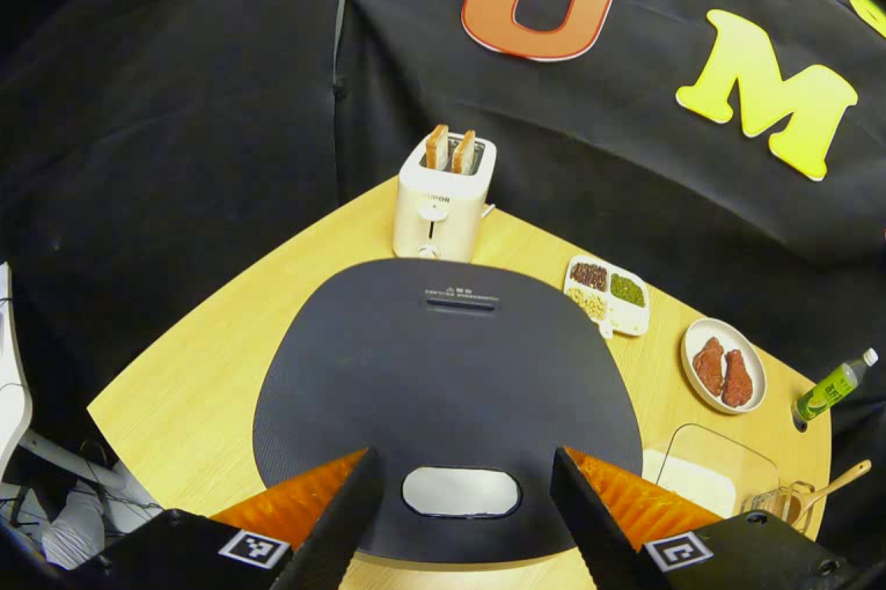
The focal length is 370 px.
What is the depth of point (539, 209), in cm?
80.1
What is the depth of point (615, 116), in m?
0.601
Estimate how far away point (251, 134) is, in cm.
63.9
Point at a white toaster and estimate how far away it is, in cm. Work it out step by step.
Position in the image: (443, 196)
Edges: (397, 186), (484, 203)
Span in pixels = √((484 - 397)² + (203 - 186)²) = 89 px
Physical span ≈ 11.8 cm
Depth = focal length × physical span / span in pixels = 370 × 11.8 / 89 = 49.1 cm
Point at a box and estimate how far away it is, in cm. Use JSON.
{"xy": [709, 458], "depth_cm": 37.1}
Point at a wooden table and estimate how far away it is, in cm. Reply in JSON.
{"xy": [206, 395], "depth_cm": 33.8}
